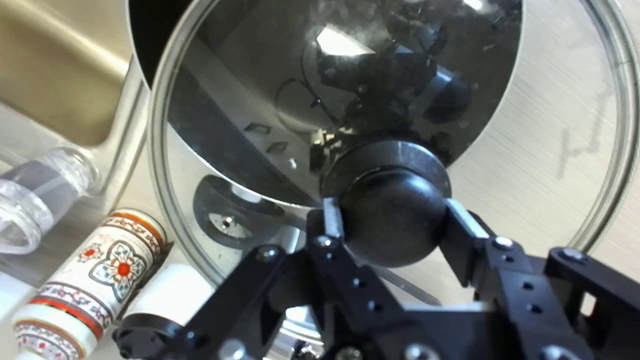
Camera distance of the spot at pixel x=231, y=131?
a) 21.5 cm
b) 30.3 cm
a) 21.5 cm
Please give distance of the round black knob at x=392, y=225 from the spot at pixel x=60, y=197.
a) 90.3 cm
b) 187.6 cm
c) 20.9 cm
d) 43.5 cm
d) 43.5 cm
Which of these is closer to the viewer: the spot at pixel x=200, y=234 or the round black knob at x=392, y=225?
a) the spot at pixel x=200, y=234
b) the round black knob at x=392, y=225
b) the round black knob at x=392, y=225
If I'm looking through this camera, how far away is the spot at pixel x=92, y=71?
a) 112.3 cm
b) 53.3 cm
b) 53.3 cm
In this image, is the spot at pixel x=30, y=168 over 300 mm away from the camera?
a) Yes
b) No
a) Yes
